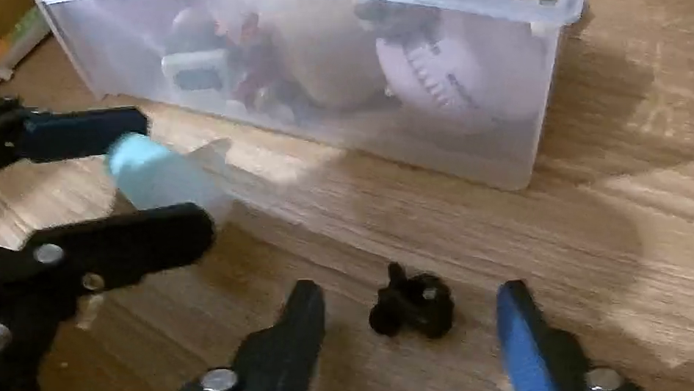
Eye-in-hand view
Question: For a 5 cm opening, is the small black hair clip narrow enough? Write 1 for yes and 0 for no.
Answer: 1

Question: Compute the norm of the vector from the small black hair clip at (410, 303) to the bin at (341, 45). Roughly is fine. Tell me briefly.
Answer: Estimated: 8 cm.

